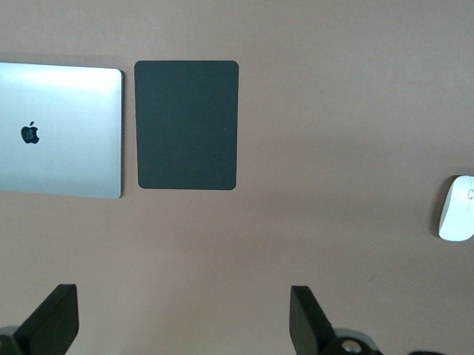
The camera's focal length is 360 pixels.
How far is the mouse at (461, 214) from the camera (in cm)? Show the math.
True span ≈ 11.1 cm
Opposite edges: (454, 240), (473, 176)
Apparent span = √((473 - 454)² + (240 - 176)²) = 67 px
Depth = focal length · true span / apparent span = 360 · 11.1 / 67 = 59.6 cm
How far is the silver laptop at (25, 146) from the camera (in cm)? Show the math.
True span ≈ 21.0 cm
Opposite edges: (23, 191), (31, 64)
Apparent span = √((31 - 23)² + (191 - 64)²) = 127 px
Depth = focal length · true span / apparent span = 360 · 21.0 / 127 = 59.5 cm
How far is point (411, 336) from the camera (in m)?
0.656
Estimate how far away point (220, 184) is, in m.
0.605
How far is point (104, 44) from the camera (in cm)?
56.3
